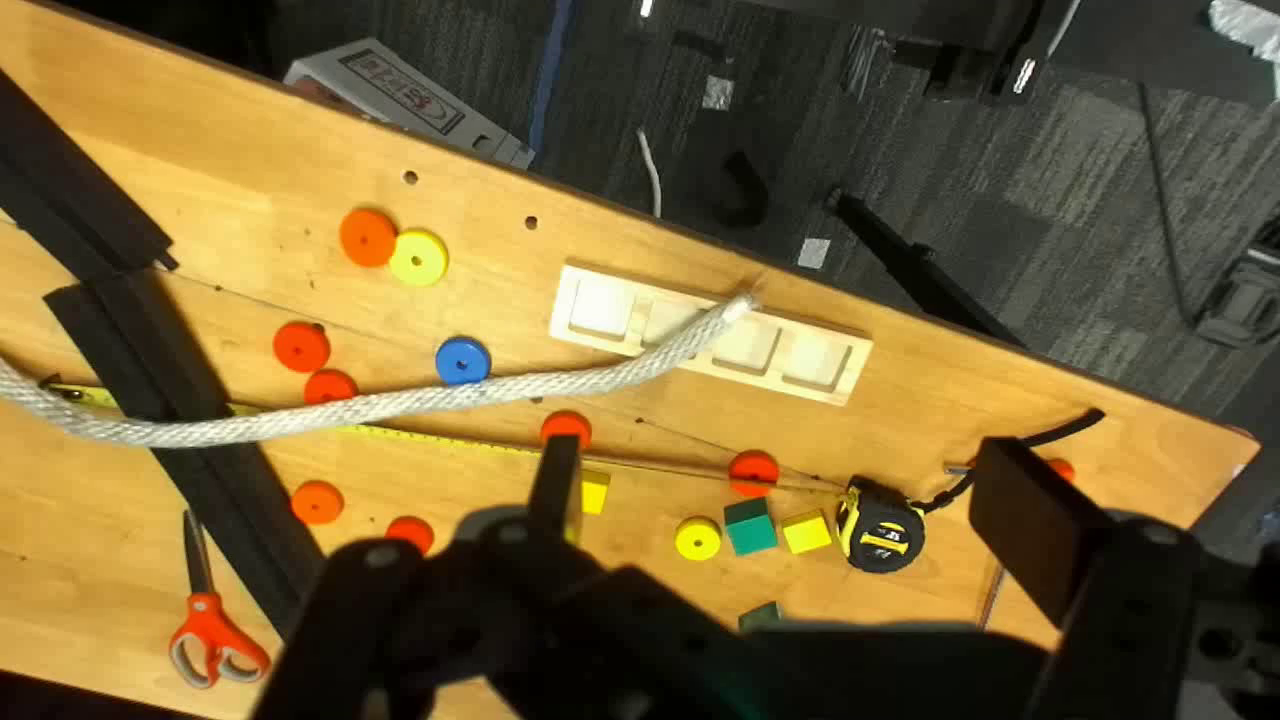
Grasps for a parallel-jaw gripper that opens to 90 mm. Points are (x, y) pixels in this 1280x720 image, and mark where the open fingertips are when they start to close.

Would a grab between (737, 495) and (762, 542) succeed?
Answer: Yes

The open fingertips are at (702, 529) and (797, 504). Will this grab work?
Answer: Yes

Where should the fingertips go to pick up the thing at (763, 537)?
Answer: [[716, 529], [785, 509]]

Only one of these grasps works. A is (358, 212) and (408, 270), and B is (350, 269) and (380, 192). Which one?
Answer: B

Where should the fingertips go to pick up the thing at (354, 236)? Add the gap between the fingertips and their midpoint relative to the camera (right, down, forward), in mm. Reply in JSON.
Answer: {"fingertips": [[374, 284], [404, 200]], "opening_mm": 64, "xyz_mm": [-167, -79, 482]}

